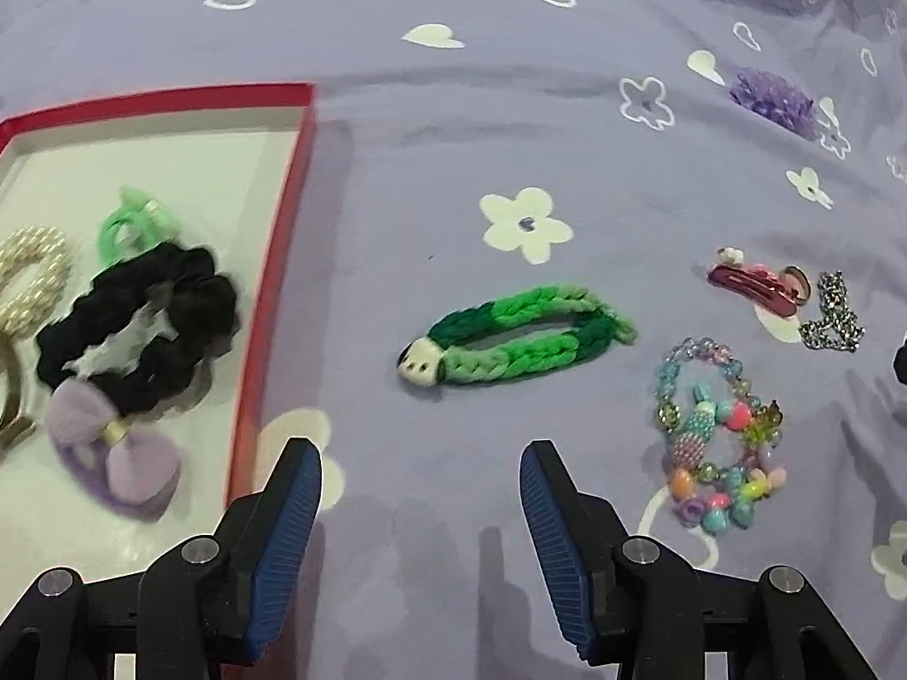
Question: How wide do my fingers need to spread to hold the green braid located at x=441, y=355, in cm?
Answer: 3.1 cm

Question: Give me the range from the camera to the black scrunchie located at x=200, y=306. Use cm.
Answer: 17.2 cm

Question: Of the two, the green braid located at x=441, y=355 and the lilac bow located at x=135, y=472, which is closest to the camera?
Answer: The lilac bow

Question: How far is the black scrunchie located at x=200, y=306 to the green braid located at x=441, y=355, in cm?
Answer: 8.8 cm

